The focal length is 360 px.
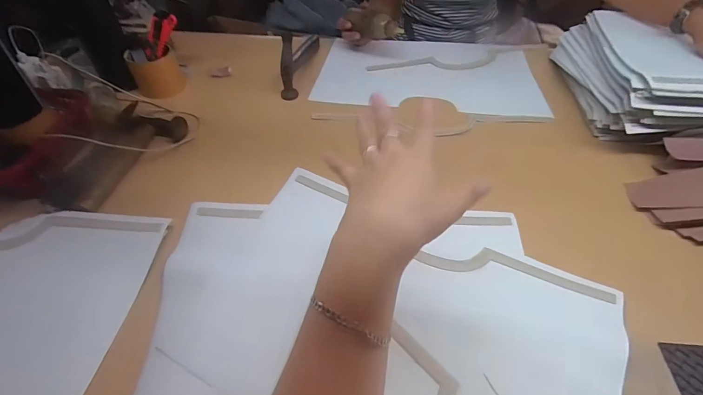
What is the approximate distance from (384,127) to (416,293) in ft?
0.708

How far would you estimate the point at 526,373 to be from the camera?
0.363 m

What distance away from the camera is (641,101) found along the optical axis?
506mm

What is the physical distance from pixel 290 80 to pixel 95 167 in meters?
0.336

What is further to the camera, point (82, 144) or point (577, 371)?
point (82, 144)

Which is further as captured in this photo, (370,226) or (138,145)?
(138,145)

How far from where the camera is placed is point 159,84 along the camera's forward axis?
67.6cm

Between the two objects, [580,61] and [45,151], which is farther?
[580,61]

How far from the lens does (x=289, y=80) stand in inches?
25.59

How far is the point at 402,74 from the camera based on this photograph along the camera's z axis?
0.761 m

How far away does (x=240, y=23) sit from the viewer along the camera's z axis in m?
1.235

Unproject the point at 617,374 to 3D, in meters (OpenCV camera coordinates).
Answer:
(0.254, 0.170, 0.343)

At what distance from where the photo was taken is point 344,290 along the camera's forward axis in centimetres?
22.4

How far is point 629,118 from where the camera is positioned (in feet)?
1.765

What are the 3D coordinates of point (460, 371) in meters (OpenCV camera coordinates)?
(0.114, 0.182, 0.375)

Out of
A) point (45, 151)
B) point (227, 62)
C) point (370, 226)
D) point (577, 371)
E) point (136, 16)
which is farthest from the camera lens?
point (136, 16)

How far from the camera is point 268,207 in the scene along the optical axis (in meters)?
0.503

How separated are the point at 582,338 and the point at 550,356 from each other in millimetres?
41

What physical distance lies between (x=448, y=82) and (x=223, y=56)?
47.1 cm

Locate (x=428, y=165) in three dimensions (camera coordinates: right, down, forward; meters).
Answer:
(0.056, -0.023, 0.263)

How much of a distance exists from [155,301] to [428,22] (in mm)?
891

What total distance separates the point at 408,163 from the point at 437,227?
0.172 feet

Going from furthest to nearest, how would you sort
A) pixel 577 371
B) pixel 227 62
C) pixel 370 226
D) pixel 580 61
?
pixel 227 62 > pixel 580 61 > pixel 577 371 > pixel 370 226
